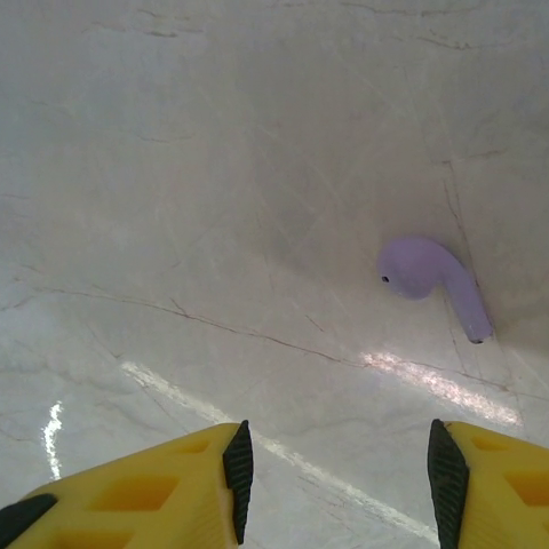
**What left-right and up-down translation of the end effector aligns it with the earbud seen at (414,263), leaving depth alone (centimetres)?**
right: 1.8, up: 2.8

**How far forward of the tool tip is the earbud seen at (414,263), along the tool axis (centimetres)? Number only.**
2.8

